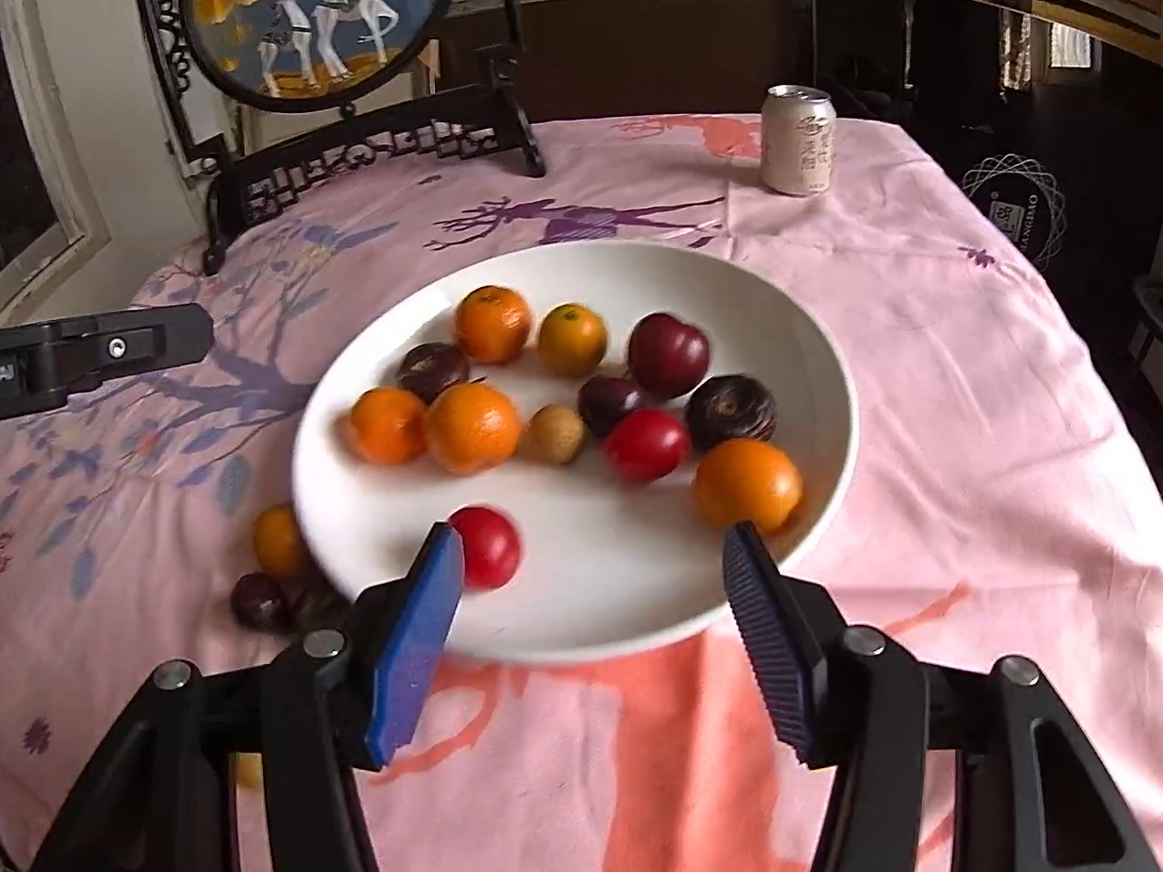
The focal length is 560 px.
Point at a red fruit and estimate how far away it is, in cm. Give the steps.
Pixel: (485, 546)
Edge pixels: (476, 505), (500, 588)
Apparent size = sqrt((500 - 476)^2 + (588 - 505)^2) = 86 px
Actual size ≈ 3.2 cm
Distance = focal length * actual size / apparent size = 560 * 3.2 / 86 = 20.8 cm
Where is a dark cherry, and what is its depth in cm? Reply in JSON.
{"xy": [260, 601], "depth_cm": 18.5}
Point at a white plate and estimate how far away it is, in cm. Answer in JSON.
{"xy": [804, 344], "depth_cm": 25.6}
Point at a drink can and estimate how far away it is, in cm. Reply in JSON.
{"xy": [797, 140], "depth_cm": 41.2}
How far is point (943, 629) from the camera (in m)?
0.168
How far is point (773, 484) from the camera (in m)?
0.191
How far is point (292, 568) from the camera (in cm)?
20.4
